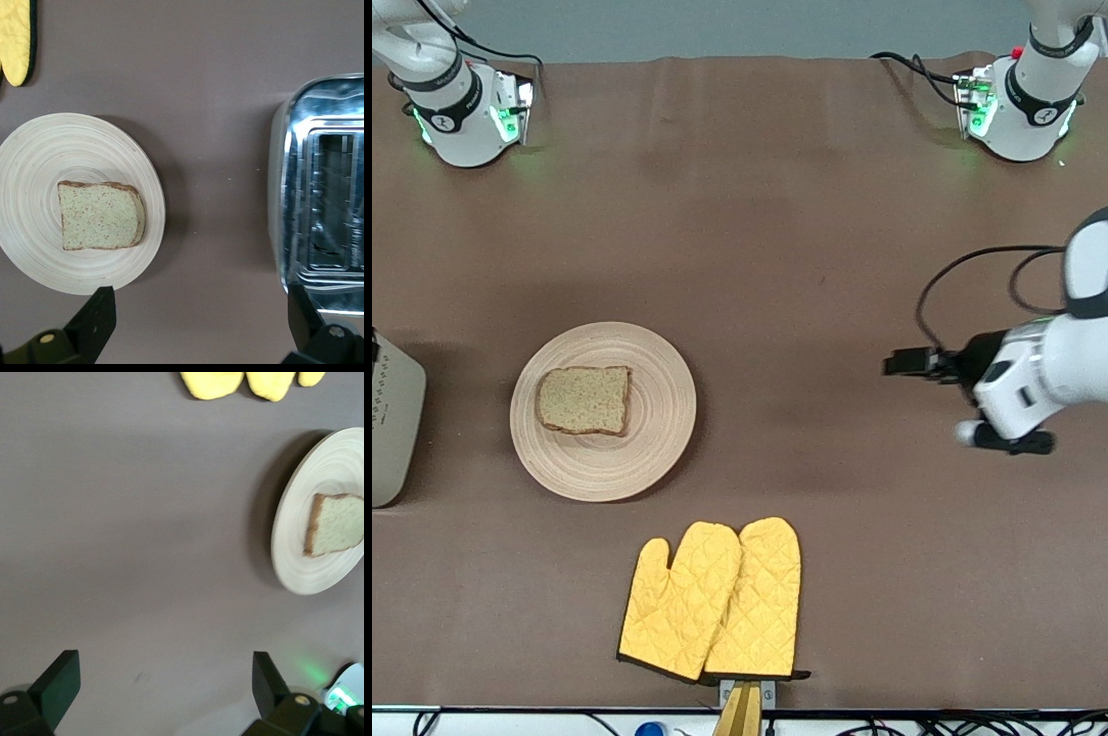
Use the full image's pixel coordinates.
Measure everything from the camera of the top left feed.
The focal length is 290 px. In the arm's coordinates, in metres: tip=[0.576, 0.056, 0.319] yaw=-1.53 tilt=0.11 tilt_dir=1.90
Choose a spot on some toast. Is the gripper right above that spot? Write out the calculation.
Toast: pixel (98, 217)
Going straight down, the gripper lands at: (233, 190)
Error right in the picture ≈ -0.220 m
Error up in the picture ≈ -0.040 m
Picture right, in the arm's axes = (cos(yaw), sin(yaw)) = (cos(-1.53), sin(-1.53)) = (0.041, -0.999)
Picture up, in the arm's axes = (-sin(yaw), cos(yaw)) = (0.999, 0.041)
Move = error right × picture right + error up × picture up = -0.220 × (0.041, -0.999) + (-0.040) × (0.999, 0.041) = (-0.049, 0.218) m
New position = tip + move = (0.576, 0.056) + (-0.049, 0.218) = (0.527, 0.274) m
Length of the move = √((-0.049)² + 0.218²) = 0.223 m
Lined up (within 0.02 m)? 0.223 ≥ 0.02, so no
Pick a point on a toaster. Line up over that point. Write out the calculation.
Toaster: pixel (356, 189)
Going straight down, the gripper lands at: (233, 190)
Error right in the picture ≈ 0.130 m
Error up in the picture ≈ 0.034 m
Picture right, in the arm's axes = (cos(yaw), sin(yaw)) = (cos(-1.53), sin(-1.53)) = (0.041, -0.999)
Picture up, in the arm's axes = (-sin(yaw), cos(yaw)) = (0.999, 0.041)
Move = error right × picture right + error up × picture up = 0.130 × (0.041, -0.999) + 0.034 × (0.999, 0.041) = (0.039, -0.128) m
New position = tip + move = (0.576, 0.056) + (0.039, -0.128) = (0.615, -0.072) m
Length of the move = √(0.039² + (-0.128)²) = 0.134 m
Lined up before the move (within 0.02 m)? 0.134 ≥ 0.02, so no
